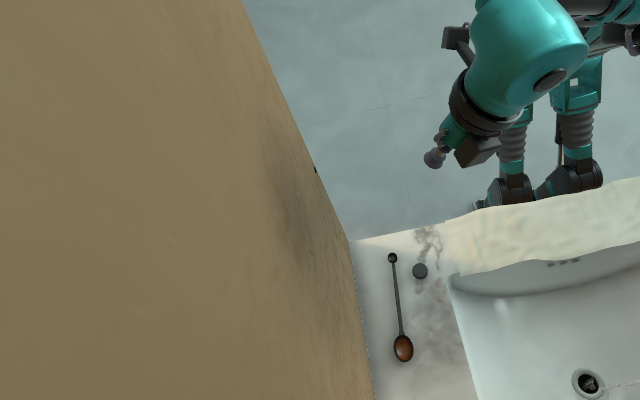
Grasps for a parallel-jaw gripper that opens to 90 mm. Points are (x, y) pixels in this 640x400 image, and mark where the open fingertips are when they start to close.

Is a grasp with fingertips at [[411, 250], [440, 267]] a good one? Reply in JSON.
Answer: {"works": false, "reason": "misses"}

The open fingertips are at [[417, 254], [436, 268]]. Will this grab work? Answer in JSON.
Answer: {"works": false, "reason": "misses"}

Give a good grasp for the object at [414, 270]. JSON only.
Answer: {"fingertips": [[406, 271], [433, 271]]}

